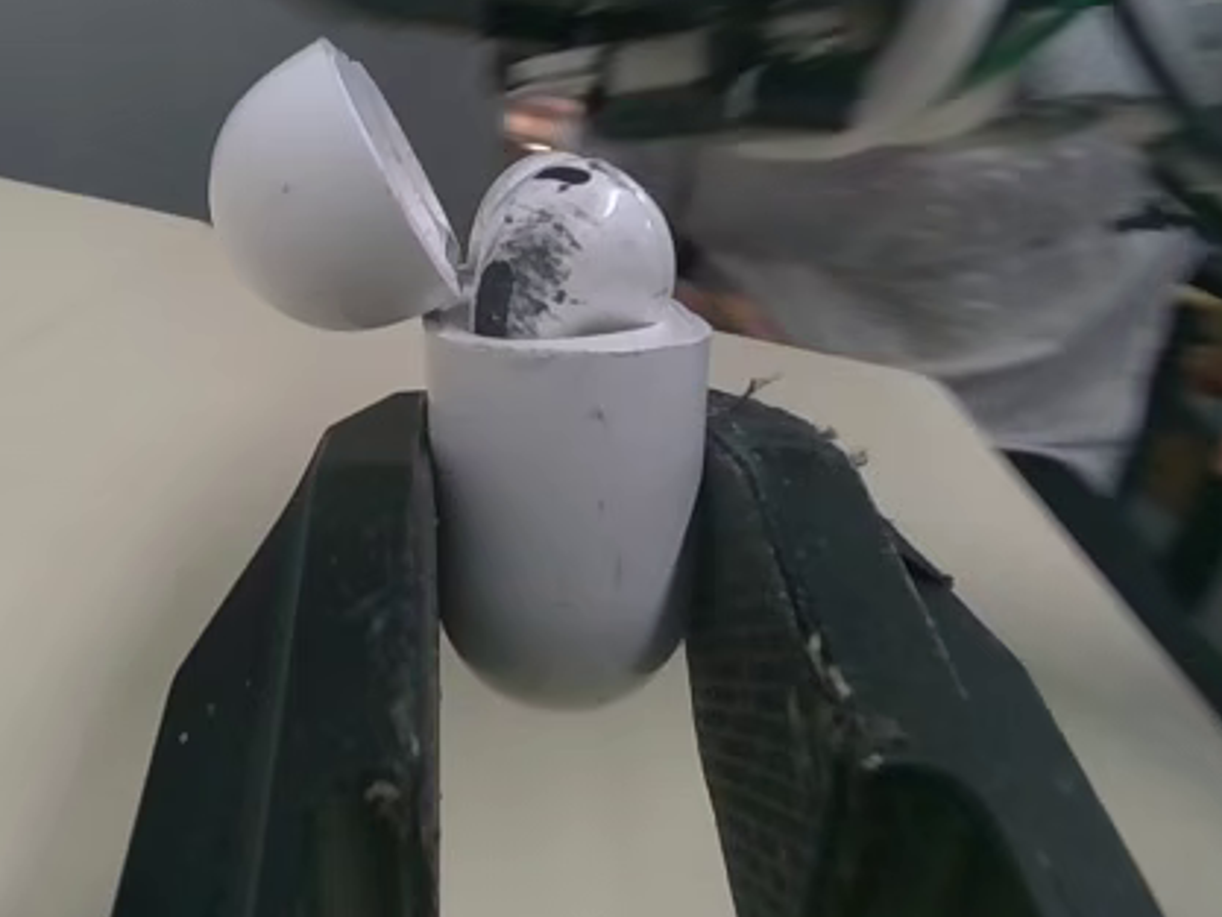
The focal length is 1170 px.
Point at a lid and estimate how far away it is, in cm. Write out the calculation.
Location: (332, 188)
Opposite edges: (257, 82), (385, 326)
Apparent size = sqrt((385 - 257)^2 + (326 - 82)^2) = 276 px
Physical size ≈ 1.9 cm
Depth = focal length * physical size / apparent size = 1170 * 1.9 / 276 = 8.1 cm
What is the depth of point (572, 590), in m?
0.078
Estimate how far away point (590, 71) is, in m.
0.189
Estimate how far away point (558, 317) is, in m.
0.078
